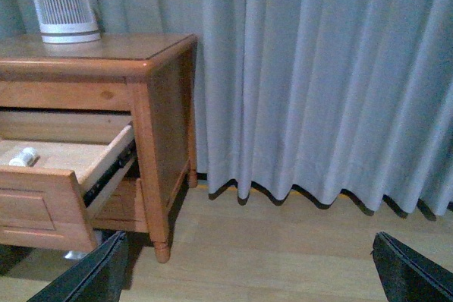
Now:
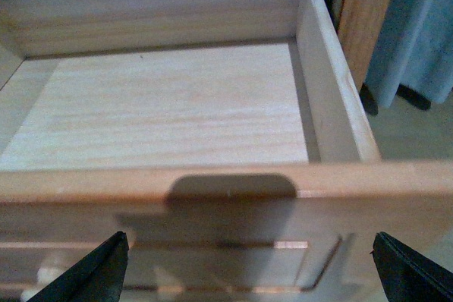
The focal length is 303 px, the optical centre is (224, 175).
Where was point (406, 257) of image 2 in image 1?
on the gripper
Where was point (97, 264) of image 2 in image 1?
on the gripper
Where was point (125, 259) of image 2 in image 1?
on the gripper
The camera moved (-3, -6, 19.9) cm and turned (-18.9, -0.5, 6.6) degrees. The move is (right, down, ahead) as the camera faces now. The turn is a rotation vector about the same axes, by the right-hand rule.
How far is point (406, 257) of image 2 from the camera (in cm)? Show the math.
In image 1: it moves with the camera, so can't triangulate
Depth ≈ 8.5 cm
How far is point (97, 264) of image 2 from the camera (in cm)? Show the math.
In image 1: it moves with the camera, so can't triangulate
Depth ≈ 8.2 cm
